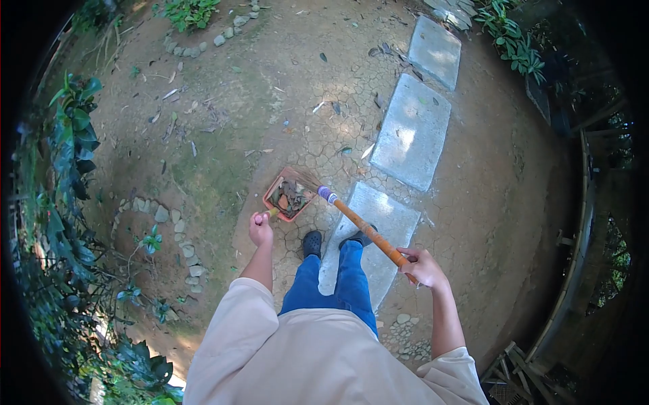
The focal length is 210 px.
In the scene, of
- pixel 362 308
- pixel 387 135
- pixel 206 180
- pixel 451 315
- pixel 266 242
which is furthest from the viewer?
pixel 387 135

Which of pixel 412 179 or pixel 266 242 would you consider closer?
pixel 266 242

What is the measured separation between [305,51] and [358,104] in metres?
0.617

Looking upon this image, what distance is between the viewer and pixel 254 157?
126.3 cm

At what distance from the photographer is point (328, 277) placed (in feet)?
4.399

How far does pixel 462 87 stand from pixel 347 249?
188.1 cm

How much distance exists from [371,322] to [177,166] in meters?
1.516

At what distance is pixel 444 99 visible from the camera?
1.412 metres

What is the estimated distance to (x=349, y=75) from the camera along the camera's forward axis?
1322mm

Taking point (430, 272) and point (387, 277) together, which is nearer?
point (430, 272)

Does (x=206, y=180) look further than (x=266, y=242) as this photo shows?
Yes

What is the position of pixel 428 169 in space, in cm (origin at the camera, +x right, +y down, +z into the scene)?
(73.8, -28.3, 137.9)

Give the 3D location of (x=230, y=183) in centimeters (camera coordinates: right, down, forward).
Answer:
(-62.9, -16.1, 123.5)

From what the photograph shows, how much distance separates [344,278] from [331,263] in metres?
0.470

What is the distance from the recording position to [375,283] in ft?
4.520

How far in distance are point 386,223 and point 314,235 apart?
19.18 inches

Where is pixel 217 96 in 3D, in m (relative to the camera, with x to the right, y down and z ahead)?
(-0.802, -0.809, 1.190)

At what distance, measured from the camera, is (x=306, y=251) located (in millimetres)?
1284

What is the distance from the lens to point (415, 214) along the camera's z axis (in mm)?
1397

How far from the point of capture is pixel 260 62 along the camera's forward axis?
1.189 meters

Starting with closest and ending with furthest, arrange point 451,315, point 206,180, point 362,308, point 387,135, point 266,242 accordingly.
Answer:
point 451,315 → point 266,242 → point 362,308 → point 206,180 → point 387,135

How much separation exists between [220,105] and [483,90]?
2519 mm

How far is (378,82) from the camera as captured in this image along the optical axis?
134.0cm
